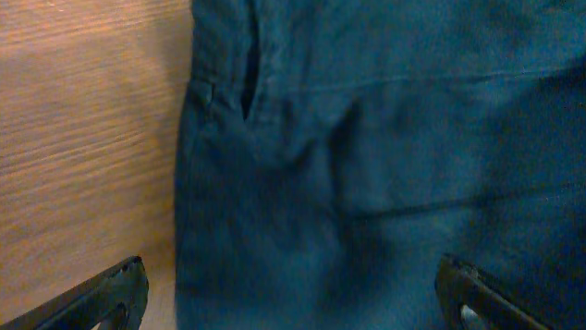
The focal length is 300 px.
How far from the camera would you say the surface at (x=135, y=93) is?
about 0.117 metres
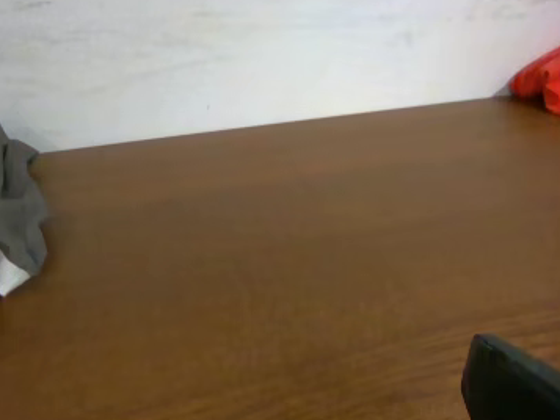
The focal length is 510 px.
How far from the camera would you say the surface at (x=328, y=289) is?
about 0.385 metres
